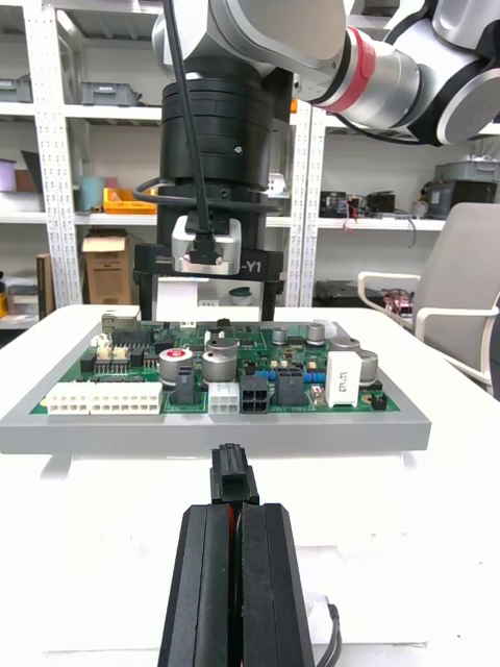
The span of the white connector @ (219, 397) from edge to edge is 0.6 inches.
